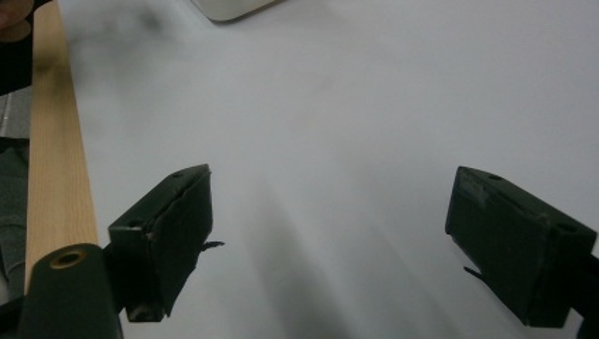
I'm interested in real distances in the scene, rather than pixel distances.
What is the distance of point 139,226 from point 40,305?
0.062ft

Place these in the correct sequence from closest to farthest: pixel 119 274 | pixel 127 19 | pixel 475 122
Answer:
1. pixel 119 274
2. pixel 475 122
3. pixel 127 19

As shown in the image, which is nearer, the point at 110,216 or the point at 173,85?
the point at 110,216

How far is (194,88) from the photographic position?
219 mm

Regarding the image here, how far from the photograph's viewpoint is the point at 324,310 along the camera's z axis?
11.8cm

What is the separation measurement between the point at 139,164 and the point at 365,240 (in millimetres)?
138

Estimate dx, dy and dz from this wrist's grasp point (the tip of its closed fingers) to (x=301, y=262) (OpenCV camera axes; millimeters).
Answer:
(-8, 33, 18)

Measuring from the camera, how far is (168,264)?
0.069 meters

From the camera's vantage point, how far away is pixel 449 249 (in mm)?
124

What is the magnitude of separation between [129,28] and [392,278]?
0.319 meters

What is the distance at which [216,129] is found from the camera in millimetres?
189

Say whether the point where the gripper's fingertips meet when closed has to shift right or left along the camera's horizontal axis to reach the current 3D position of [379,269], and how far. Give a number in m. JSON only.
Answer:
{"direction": "right", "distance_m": 0.024}

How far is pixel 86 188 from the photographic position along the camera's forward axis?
0.203 meters

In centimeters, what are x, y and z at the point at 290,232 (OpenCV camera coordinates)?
(-0.4, 2.9, 14.0)

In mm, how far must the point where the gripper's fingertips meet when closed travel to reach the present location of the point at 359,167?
48

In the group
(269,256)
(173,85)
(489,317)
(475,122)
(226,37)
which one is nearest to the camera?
(489,317)

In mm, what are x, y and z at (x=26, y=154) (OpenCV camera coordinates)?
(-240, -13, 268)

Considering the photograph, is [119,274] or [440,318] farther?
[440,318]

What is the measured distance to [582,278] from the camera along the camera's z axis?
6.2cm

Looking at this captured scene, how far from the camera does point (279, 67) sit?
21.7cm

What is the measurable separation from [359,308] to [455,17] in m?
0.214

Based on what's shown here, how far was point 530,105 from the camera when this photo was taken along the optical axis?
16.2 cm

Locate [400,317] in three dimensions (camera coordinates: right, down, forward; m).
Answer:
(0.037, 0.054, 0.112)

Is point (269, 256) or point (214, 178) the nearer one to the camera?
point (269, 256)

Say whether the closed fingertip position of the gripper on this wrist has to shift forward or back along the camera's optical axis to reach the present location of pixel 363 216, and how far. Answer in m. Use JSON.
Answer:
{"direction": "forward", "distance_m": 0.026}

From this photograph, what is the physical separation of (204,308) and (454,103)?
0.163 metres

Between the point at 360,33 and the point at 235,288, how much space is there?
7.63 inches
